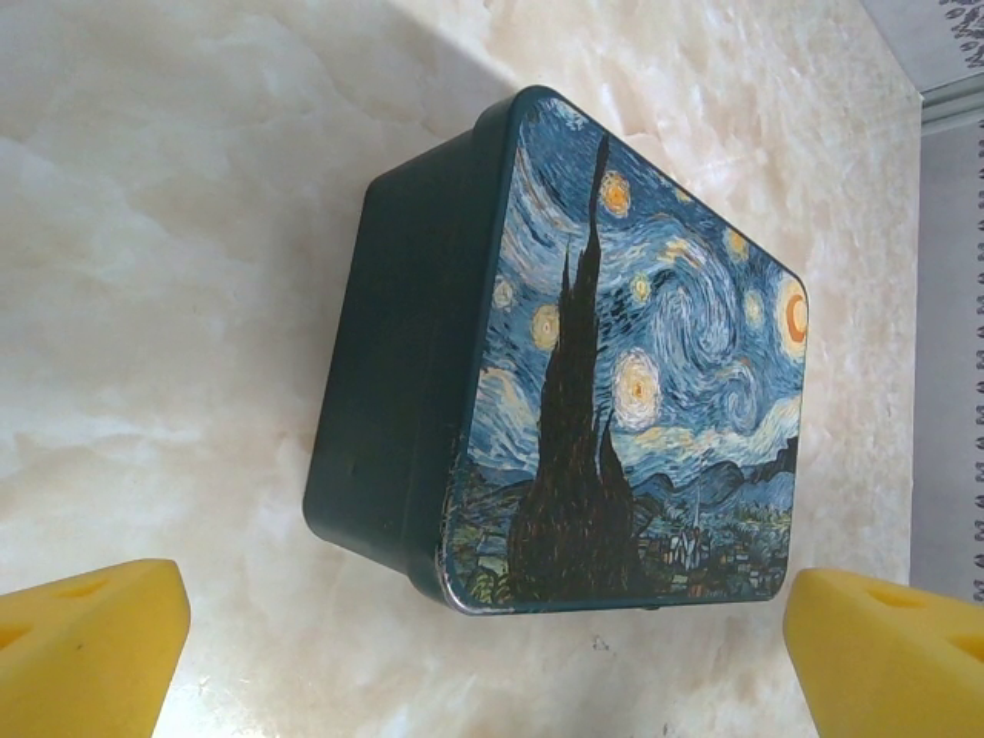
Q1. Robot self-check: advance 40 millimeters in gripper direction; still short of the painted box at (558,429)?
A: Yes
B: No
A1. A

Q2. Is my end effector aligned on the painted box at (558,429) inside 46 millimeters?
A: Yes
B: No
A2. A

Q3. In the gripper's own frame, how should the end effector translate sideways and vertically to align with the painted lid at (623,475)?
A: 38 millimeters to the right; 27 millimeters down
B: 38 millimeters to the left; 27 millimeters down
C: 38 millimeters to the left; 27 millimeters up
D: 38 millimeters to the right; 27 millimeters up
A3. A

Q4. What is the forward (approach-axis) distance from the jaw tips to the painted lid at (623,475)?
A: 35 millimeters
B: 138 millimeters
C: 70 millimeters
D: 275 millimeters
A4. C

